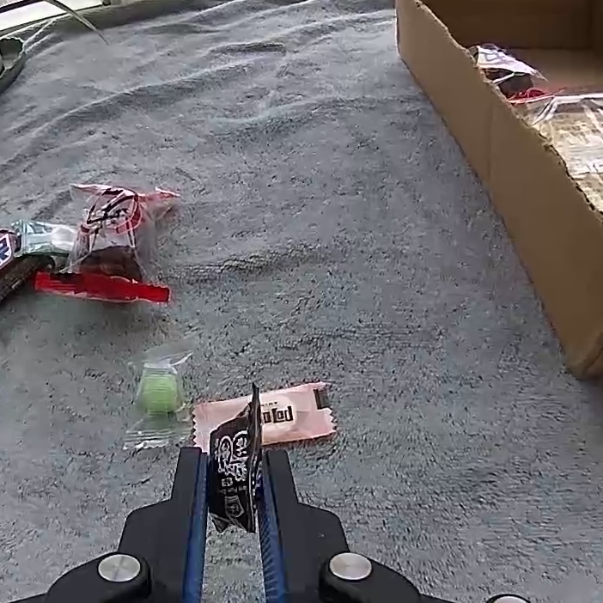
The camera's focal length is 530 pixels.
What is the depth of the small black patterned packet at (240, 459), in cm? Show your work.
True size ~ 1.1 cm
Endpoints: (210, 458), (261, 460)
Apparent size = sqrt((261 - 210)**2 + (460 - 458)**2) = 51 px
Distance from the camera = focal length * true size / apparent size = 530 * 1.1 / 51 = 11.4 cm
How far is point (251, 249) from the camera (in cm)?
23.2
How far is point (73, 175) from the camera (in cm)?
29.5
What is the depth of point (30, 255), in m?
0.239
